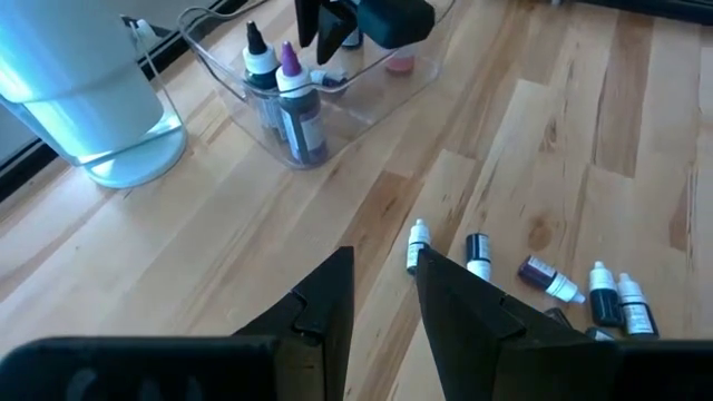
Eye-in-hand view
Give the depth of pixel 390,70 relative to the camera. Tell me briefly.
The depth of pixel 390,70 is 17.5 inches.
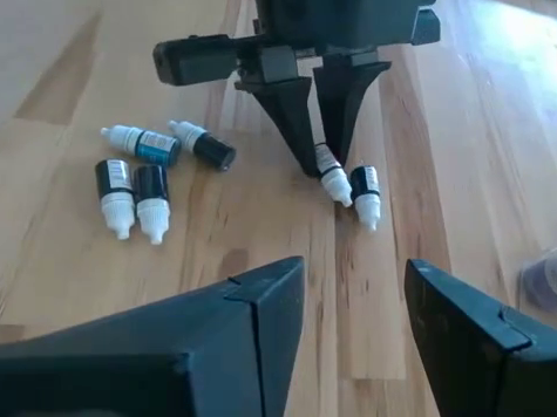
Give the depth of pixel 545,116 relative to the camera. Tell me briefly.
The depth of pixel 545,116 is 14.4 inches.
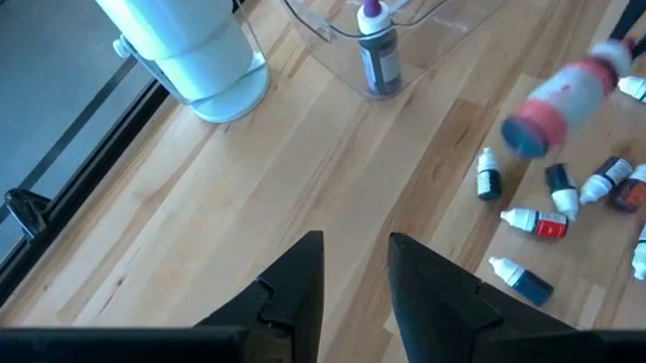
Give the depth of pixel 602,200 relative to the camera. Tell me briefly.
The depth of pixel 602,200 is 12.5 inches.
